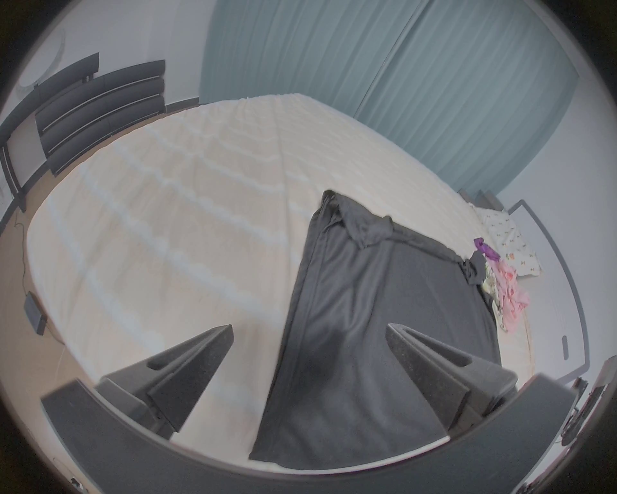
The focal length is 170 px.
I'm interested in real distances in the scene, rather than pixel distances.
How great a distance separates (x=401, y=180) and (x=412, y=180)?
125 mm

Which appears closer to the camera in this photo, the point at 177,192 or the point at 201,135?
the point at 177,192

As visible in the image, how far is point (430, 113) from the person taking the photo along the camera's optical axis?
92.0 cm

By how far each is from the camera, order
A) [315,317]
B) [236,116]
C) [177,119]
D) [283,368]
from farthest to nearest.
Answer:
[236,116] > [177,119] > [315,317] > [283,368]

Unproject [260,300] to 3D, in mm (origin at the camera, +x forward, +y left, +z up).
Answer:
(154, 46, -52)

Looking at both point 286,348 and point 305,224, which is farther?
point 305,224

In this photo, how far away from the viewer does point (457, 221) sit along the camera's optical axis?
0.579 m

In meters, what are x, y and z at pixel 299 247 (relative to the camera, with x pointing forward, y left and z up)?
(0.206, 0.010, -0.001)

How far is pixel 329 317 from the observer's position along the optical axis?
164mm

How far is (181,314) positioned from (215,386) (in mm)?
68

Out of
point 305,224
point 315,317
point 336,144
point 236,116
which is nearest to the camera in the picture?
point 315,317

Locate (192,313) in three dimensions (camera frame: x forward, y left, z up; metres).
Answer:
(0.123, 0.103, -0.059)

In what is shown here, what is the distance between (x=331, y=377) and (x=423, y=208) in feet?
1.750

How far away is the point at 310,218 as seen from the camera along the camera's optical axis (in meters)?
0.240

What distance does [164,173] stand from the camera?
7.27 inches

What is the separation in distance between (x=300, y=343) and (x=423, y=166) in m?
1.295

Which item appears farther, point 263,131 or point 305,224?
point 263,131

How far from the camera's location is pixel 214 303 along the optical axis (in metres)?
0.136

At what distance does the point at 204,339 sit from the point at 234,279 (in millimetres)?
89

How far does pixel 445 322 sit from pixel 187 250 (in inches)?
15.61

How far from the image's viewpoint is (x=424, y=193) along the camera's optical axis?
1.844 ft

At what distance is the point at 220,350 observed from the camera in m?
0.077

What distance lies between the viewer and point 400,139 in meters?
1.175
